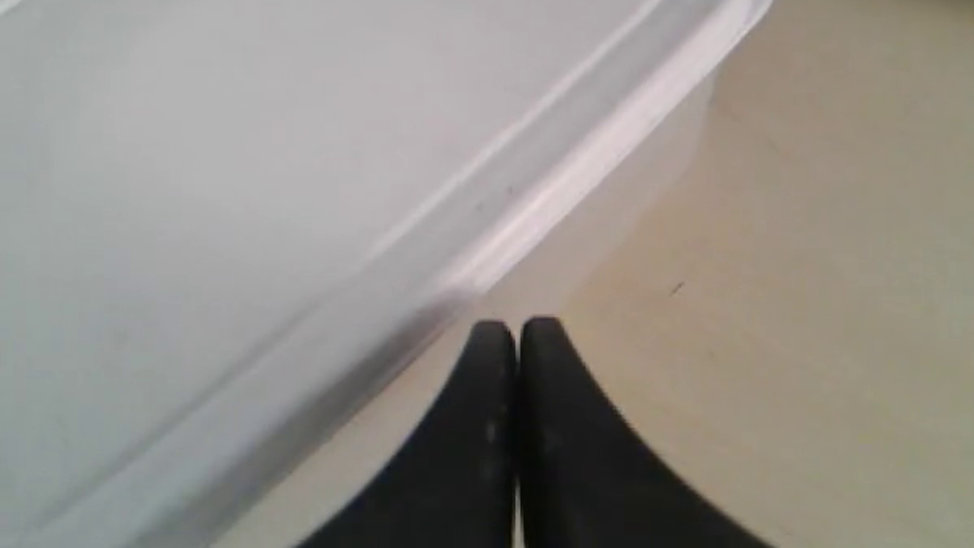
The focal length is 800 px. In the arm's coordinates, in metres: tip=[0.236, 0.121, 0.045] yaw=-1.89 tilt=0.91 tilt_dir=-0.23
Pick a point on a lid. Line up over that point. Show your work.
Lid: pixel (327, 51)
Spot straight below the gripper: (540, 461)
Error right in the image: about -0.039 m
Error up in the image: about 0.067 m
Image right, in the arm's axes = (cos(yaw), sin(yaw)) = (cos(-1.89), sin(-1.89)) = (-0.314, -0.949)
Image up, in the arm's axes = (-sin(yaw), cos(yaw)) = (0.949, -0.314)
Move = error right * image right + error up * image up = -0.039 * (-0.314, -0.949) + 0.067 * (0.949, -0.314) = (0.076, 0.016) m
Target = tip + move = (0.236, 0.121) + (0.076, 0.016) = (0.312, 0.137) m
Distance to move = sqrt(0.076^2 + 0.016^2) = 0.078 m
Lined up before moving (within 0.02 m)? 0.078 >= 0.02, so no
